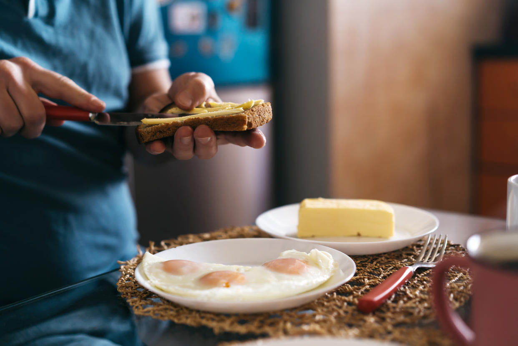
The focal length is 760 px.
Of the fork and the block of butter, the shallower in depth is the fork.
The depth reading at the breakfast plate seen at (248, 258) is 79.4 cm.
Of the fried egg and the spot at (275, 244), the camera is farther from the spot at (275, 244).
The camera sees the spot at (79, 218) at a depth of 104.2 cm.
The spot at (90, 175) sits 107.2 cm from the camera.
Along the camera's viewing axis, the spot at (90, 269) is 104.4 cm out.
